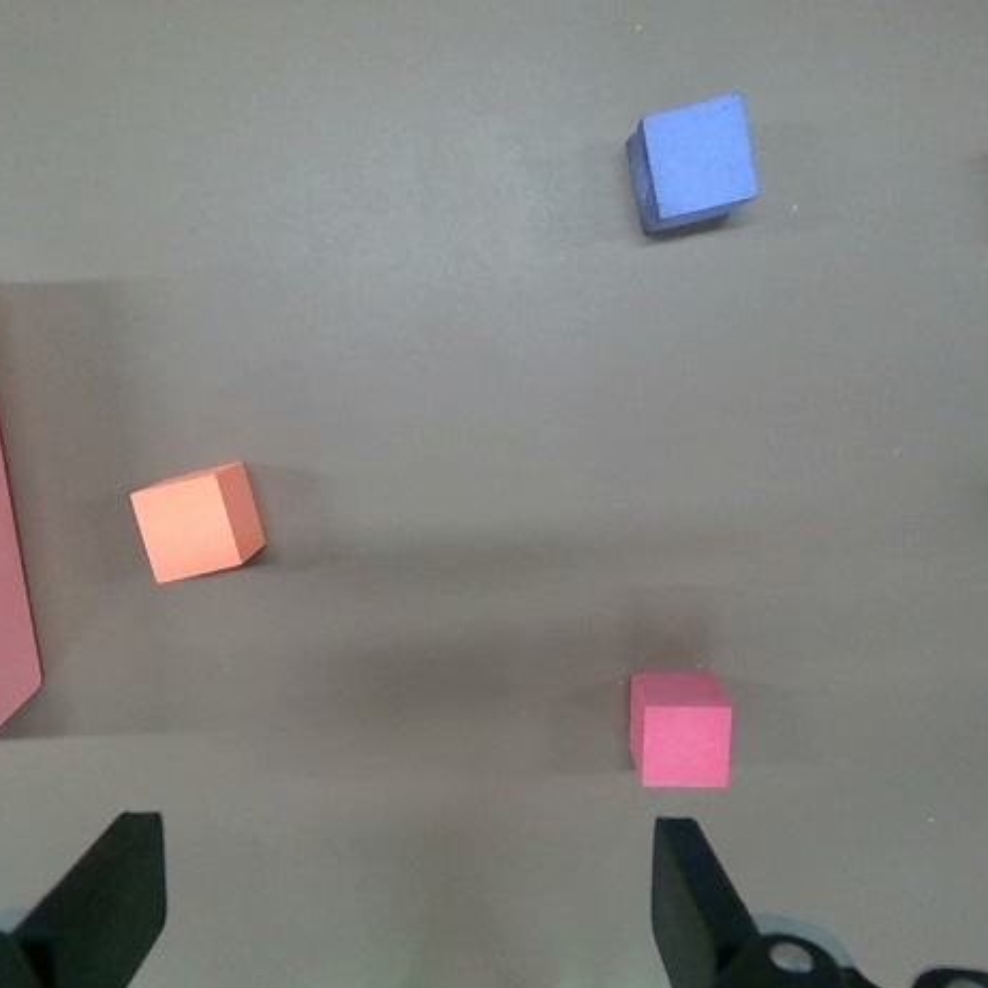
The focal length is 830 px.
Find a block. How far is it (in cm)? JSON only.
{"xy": [197, 518], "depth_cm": 53.7}
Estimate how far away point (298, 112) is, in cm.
53.9
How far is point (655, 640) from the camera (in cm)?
60.3
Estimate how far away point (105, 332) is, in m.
0.573
